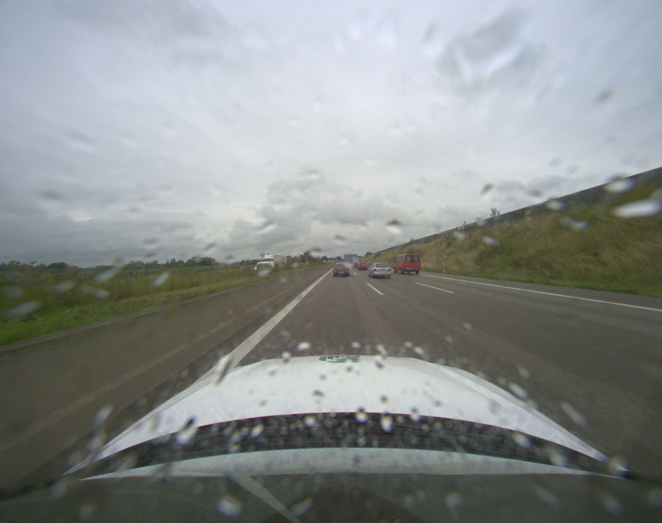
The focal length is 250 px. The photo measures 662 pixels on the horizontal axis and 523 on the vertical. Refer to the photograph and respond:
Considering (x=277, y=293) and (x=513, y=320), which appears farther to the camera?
(x=277, y=293)

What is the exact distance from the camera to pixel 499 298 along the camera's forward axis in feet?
31.5

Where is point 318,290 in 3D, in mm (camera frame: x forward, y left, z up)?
(13431, 662, -1559)

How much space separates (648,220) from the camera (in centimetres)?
1617

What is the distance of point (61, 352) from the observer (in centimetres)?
226

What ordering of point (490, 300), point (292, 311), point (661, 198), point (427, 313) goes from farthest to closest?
1. point (661, 198)
2. point (490, 300)
3. point (292, 311)
4. point (427, 313)

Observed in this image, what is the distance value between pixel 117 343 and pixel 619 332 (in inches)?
336

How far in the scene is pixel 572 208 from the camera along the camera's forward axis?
26388 millimetres

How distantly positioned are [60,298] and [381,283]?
15.1 m

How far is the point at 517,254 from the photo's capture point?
81.1 feet

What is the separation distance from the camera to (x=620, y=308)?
7.27 meters

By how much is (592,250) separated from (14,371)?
85.6 feet

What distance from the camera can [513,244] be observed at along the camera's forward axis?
92.7 ft

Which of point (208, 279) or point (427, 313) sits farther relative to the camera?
point (208, 279)

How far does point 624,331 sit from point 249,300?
844 centimetres

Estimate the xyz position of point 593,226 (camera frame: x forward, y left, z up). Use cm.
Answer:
(2040, -2200, 285)

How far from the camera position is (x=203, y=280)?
26.0 feet

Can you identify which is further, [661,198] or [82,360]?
[661,198]

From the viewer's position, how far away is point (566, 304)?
27.1ft

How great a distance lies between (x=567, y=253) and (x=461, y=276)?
7.59 meters

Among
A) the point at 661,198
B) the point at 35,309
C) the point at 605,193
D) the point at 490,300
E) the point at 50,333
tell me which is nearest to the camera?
the point at 50,333

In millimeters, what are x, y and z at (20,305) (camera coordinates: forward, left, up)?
(3504, 4230, -592)

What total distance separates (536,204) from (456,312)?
33998 mm
